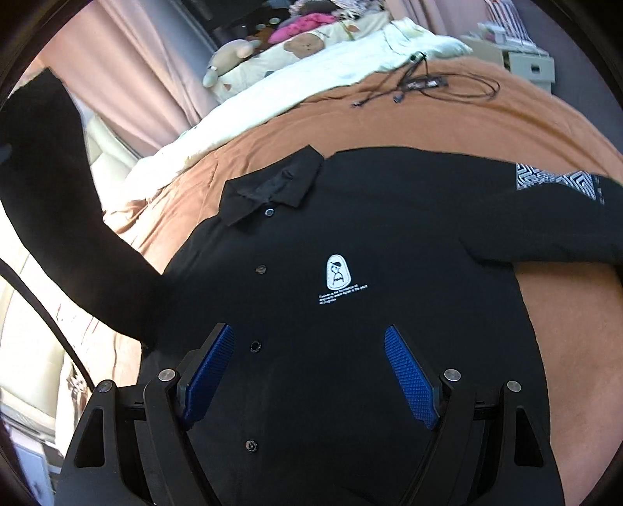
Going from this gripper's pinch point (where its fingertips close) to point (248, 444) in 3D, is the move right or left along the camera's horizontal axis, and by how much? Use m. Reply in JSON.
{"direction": "left", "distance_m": 0.053}

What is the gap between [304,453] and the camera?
0.485 ft

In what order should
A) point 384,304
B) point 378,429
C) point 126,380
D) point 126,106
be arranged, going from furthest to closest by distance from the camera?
point 126,106
point 126,380
point 384,304
point 378,429

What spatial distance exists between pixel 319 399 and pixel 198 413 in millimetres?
132

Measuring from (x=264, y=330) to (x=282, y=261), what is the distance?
0.078m

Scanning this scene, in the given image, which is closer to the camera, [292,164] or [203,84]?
[292,164]

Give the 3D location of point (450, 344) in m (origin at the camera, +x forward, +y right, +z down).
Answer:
(0.156, 0.108, 0.061)

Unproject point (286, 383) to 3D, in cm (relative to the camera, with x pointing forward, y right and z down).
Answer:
(19.1, -1.9, 10.2)

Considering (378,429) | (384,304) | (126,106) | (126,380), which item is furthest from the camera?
(126,106)

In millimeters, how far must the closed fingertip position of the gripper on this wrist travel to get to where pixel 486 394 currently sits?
93

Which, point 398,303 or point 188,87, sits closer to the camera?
point 398,303

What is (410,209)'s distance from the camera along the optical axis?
241 mm

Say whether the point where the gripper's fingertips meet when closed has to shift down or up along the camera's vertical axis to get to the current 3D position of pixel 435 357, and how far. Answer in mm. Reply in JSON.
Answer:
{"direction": "down", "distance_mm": 33}

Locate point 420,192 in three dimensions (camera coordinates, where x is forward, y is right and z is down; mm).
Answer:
(248, 126, -80)

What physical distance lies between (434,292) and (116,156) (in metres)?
1.706

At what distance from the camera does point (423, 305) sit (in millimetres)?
184

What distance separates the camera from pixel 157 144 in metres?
1.167

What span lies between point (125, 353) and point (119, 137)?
1.481 meters

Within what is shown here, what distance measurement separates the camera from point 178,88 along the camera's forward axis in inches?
36.42

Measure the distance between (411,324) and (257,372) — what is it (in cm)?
14.1

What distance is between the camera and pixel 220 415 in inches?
7.54

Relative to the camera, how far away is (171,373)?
68 mm

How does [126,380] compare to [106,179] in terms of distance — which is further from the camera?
[106,179]

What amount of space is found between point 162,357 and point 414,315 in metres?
0.295

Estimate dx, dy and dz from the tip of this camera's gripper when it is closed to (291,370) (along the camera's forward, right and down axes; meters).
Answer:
(0.068, -0.015, 0.056)

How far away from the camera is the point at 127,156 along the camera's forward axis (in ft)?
3.709

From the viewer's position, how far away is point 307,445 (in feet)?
0.496
